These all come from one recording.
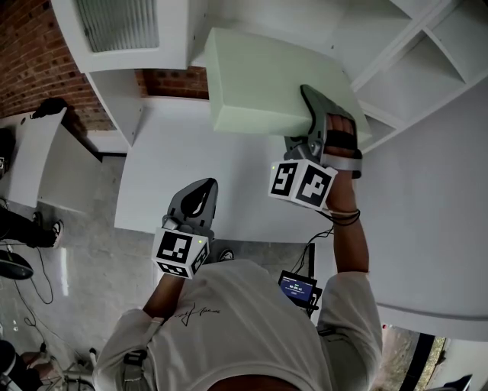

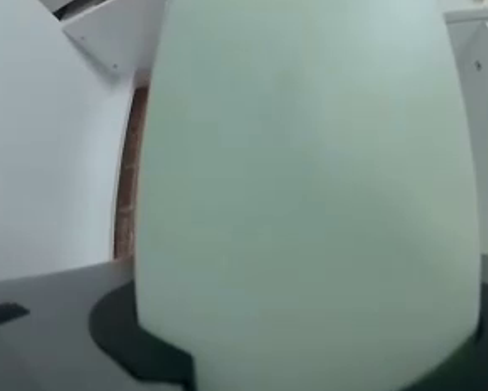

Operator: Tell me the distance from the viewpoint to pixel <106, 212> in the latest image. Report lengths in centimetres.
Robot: I'd estimate 64.7 cm.
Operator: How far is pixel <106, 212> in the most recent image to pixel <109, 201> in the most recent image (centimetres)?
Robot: The distance is about 2.6 cm.
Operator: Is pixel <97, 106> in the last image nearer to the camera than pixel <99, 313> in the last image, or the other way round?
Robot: Pixel <99, 313> in the last image is nearer the lens.
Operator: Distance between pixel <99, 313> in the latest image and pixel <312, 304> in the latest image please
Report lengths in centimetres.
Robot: The distance is about 5.4 cm.
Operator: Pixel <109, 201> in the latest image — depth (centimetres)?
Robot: Roughly 64.7 cm from the viewpoint.
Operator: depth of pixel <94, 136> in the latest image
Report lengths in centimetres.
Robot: About 67.3 cm from the camera.
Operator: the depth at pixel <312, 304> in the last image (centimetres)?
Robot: 5.4 cm.
